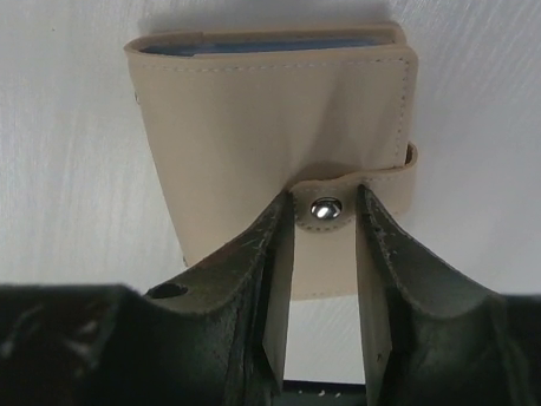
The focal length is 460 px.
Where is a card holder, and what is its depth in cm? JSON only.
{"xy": [248, 122], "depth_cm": 12.7}
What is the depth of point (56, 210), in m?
0.16
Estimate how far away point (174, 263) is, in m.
0.18
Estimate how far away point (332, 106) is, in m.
0.13
